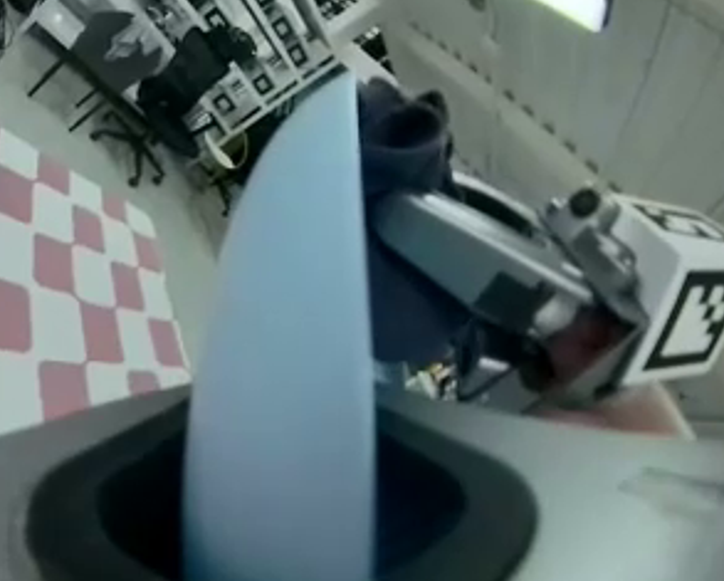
nearest to cam (the spot at pixel <302, 50>|the spot at pixel <450, 233>): the spot at pixel <450, 233>
depth reading for the spot at pixel <196, 147>: 2.28 metres
depth reading for the spot at pixel <75, 401>: 0.34 metres
larger camera distance the spot at pixel <11, 50> or the spot at pixel <305, 391>: the spot at pixel <11, 50>
the spot at pixel <364, 23> camera depth: 3.30 metres
the spot at pixel <75, 401> to the spot at pixel <196, 147> straight line: 2.40 metres
